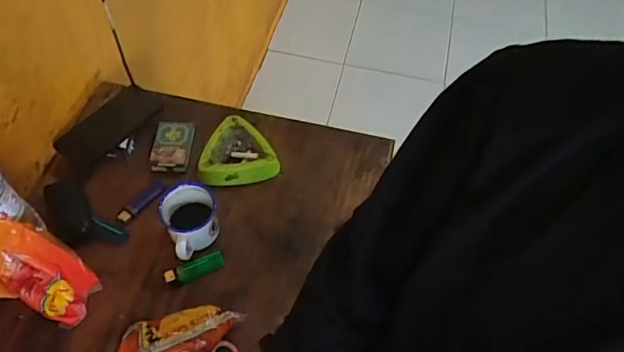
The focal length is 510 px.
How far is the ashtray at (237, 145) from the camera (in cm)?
77.9
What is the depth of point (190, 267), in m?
0.686
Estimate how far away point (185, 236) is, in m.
0.664
